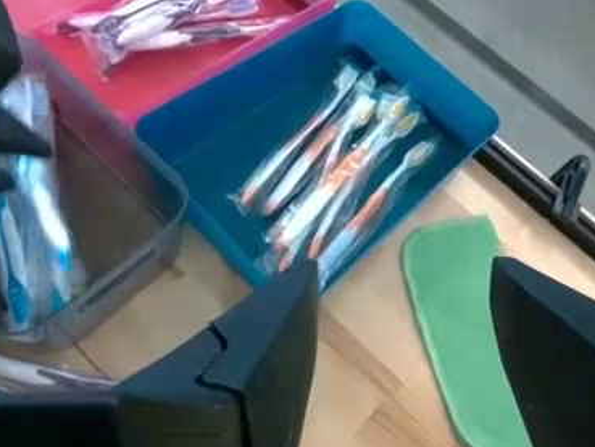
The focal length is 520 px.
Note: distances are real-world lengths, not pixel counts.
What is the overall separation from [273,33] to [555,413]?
42.2cm

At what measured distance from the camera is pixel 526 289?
83 mm

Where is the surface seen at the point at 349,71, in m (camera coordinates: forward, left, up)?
(0.502, -0.051, 0.148)

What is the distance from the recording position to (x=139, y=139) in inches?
14.70

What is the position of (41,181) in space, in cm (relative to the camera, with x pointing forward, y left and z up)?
(38.0, 17.2, 2.9)

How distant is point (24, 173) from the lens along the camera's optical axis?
377mm

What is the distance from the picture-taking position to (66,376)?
368 millimetres

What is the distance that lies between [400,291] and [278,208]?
0.122m

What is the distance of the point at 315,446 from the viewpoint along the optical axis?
0.374 meters

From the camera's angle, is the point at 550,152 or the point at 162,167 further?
the point at 550,152

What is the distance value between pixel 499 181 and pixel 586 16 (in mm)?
1908

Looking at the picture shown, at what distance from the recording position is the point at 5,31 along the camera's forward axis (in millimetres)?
233

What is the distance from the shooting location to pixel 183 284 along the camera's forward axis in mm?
414

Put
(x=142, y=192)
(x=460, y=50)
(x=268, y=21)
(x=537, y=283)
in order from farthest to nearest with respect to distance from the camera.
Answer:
(x=460, y=50)
(x=268, y=21)
(x=142, y=192)
(x=537, y=283)

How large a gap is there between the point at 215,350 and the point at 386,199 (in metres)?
0.393

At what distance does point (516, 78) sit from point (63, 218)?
170.6cm

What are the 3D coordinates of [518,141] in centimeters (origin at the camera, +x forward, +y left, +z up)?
(160.7, -71.3, 26.5)

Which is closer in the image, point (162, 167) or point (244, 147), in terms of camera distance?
point (162, 167)

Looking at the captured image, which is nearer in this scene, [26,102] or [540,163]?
[26,102]

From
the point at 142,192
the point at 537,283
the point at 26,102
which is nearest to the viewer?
the point at 537,283

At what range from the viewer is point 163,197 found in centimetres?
42.0

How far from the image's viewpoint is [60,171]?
0.439m

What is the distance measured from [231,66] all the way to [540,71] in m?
1.677
